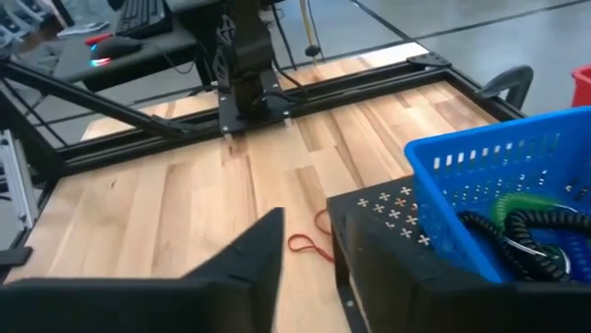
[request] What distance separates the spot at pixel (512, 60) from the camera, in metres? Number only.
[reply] 2.162
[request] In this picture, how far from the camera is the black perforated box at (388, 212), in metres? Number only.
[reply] 0.203
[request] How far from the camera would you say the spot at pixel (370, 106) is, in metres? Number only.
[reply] 0.534
